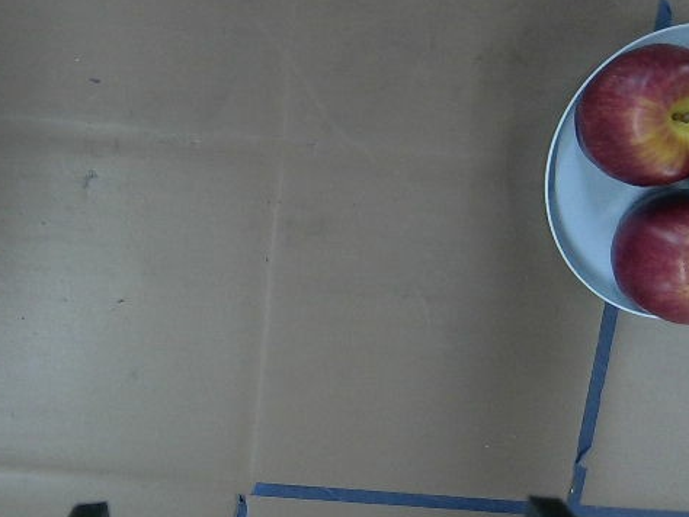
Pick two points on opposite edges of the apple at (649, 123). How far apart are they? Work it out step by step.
Actual size ≈ 7.6 cm
Edge pixels: (649, 45), (649, 185)
Size in pixels = 185 − 45 = 140 px
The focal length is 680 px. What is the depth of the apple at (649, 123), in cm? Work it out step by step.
Depth = focal length × actual size / size in pixels = 680 × 7.6 / 140 = 36.9 cm
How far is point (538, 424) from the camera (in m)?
0.471
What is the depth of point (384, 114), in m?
0.427
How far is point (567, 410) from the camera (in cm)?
46.9
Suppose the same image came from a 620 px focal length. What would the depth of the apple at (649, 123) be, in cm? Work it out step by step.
Depth = focal length × actual size / size in pixels = 620 × 7.6 / 140 = 33.7 cm
